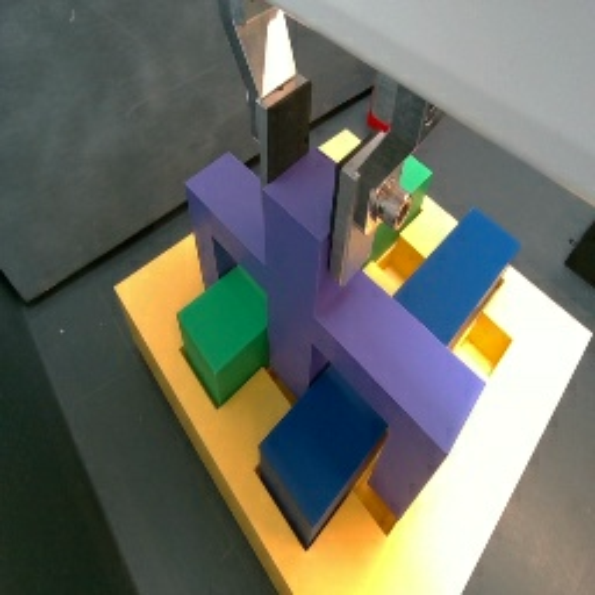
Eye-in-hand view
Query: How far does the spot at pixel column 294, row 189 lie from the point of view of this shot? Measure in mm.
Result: 139 mm
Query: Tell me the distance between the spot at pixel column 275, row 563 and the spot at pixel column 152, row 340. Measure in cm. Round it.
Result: 12 cm
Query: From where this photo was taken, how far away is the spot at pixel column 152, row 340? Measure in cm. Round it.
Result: 22 cm
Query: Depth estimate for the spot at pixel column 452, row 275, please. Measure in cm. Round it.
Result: 23 cm
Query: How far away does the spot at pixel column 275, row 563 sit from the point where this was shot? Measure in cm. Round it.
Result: 17 cm
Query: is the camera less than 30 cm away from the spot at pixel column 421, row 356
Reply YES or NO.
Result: YES
